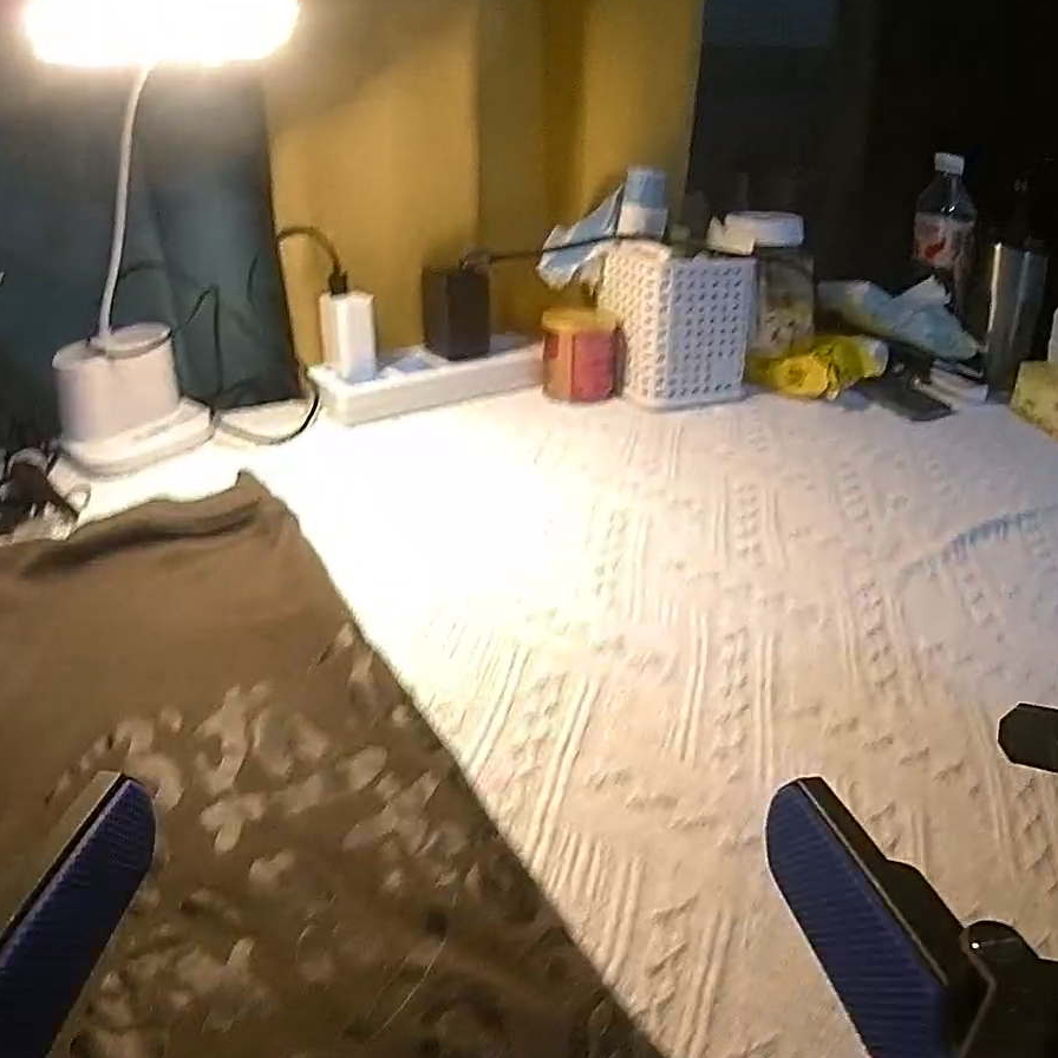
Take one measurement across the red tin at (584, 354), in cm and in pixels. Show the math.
Real size ≈ 5.7 cm
Opposite edges: (542, 354), (618, 354)
Size in pixels = 618 − 542 = 76 px
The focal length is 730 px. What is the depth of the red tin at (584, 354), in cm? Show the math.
Distance = focal length × real size ÷ size in pixels = 730 × 5.7 ÷ 76 = 54.8 cm
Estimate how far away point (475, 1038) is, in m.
0.16
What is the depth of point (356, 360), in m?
0.50
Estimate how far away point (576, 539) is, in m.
0.38
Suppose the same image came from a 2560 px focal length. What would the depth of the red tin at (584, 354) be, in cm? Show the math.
Distance = focal length × real size ÷ size in pixels = 2560 × 5.7 ÷ 76 = 192.0 cm
